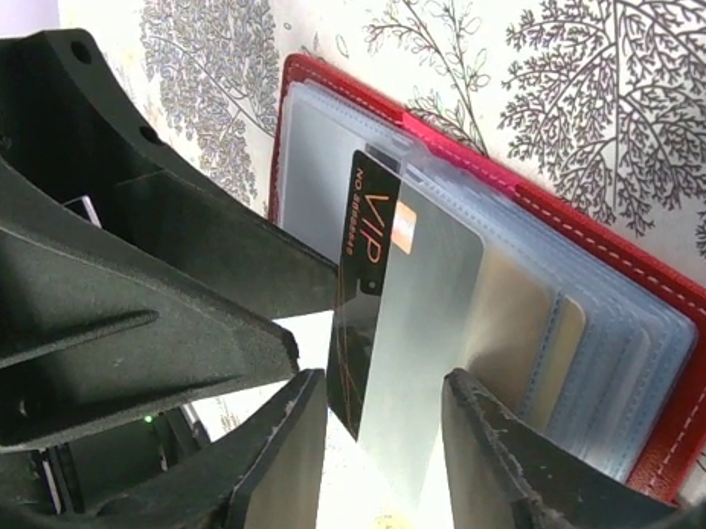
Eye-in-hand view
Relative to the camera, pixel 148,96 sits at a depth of 0.355m.
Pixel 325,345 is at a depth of 0.230m.
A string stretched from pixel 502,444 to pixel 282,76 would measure 0.163m.
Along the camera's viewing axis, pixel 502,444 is 0.094m out.
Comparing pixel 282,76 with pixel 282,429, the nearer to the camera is pixel 282,429.
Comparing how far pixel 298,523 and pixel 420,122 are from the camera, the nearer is pixel 298,523.
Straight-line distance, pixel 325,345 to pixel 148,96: 0.196m.
